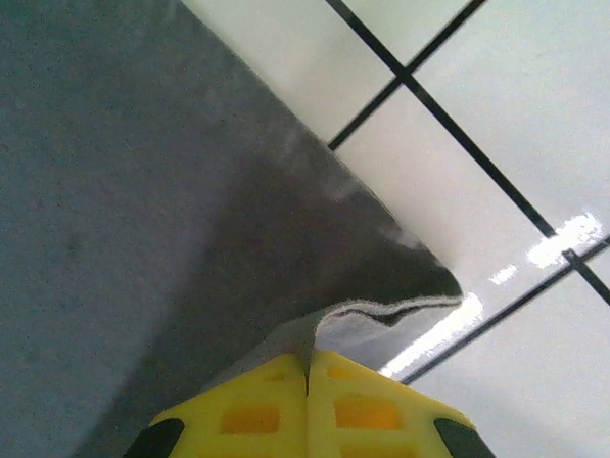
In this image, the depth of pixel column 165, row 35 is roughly 0.156 meters.
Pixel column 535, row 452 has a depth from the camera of 0.187 meters.
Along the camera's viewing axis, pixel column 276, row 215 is 0.171 meters out.
